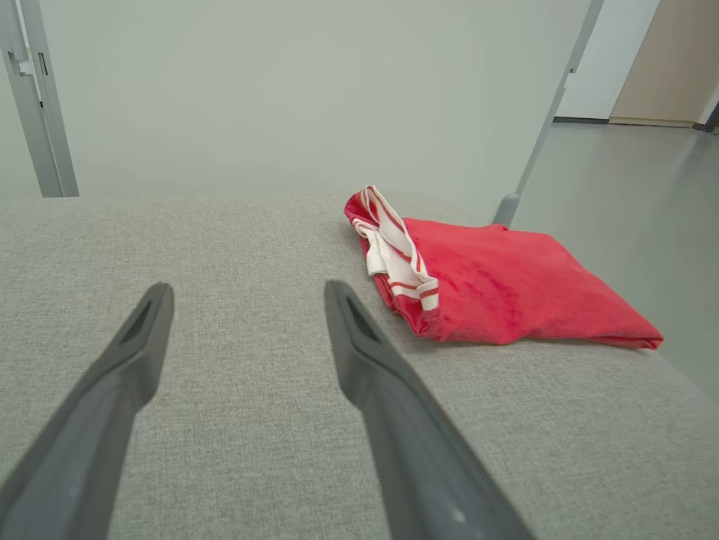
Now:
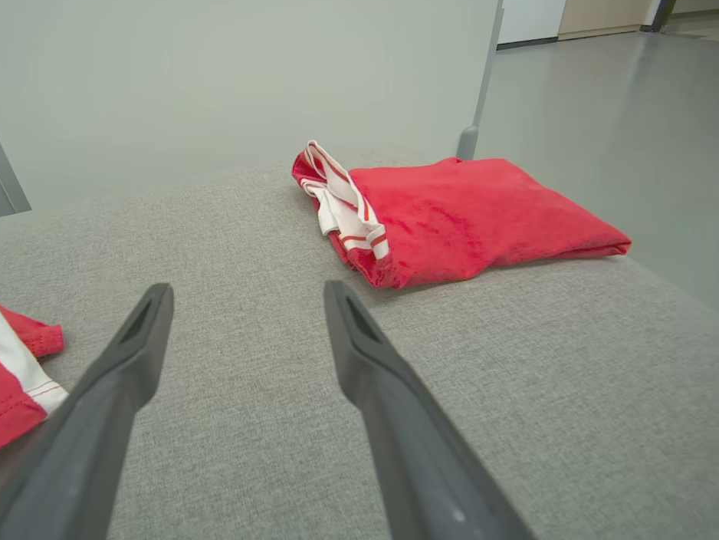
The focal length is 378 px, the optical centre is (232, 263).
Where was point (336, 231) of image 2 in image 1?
[383, 274]
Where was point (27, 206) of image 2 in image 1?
[76, 193]
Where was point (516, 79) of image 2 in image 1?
[561, 153]
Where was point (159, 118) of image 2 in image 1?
[216, 131]
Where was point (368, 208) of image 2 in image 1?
[420, 259]
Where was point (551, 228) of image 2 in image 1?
[589, 312]
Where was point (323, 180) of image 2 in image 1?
[376, 223]
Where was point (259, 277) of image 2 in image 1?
[304, 304]
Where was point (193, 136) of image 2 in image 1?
[244, 154]
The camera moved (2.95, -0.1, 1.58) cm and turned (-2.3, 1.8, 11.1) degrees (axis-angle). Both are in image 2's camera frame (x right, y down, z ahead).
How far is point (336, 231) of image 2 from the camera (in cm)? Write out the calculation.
Match in image 1: (383, 274)
Lens distortion: small
Corrected for the turn = (383, 274) rotated by (2.3, -1.8, -11.1) degrees = (367, 231)
Disparity in x = 367 − 336 = 31 px
Pixels from centre = 367 − 232 = 135 px
Depth = (focal length × move right − pixels from centre × move ahead) / disparity = (378 × 2.95 − 135 × 1.58) / 31 = (1115.1 − 213.3) / 31 = 901.8 / 31 = 29.1 cm
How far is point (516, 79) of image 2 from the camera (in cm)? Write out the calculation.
Match in image 1: (561, 153)
Lens distortion: too large to triangulate
Estimated depth ≈ 241.4 cm
